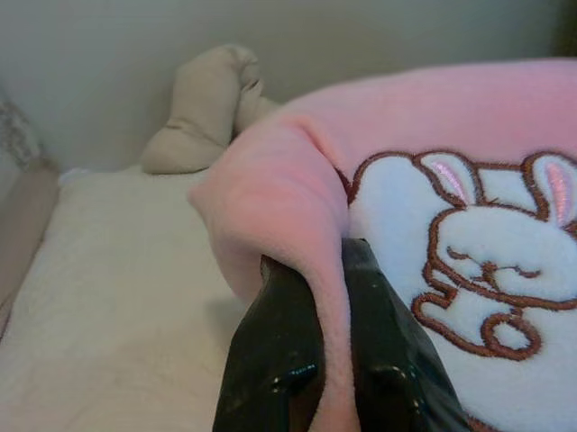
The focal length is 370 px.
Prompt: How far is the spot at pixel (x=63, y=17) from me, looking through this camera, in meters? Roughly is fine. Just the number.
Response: 0.86

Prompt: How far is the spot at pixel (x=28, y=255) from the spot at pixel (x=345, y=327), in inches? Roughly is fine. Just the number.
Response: 31

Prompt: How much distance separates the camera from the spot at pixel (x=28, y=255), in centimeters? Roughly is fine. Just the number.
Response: 67

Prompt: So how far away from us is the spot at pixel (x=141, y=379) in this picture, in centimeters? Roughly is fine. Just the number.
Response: 41

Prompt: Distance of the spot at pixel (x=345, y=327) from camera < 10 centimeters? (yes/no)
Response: yes

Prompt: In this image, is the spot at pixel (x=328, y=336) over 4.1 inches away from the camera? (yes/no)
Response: no

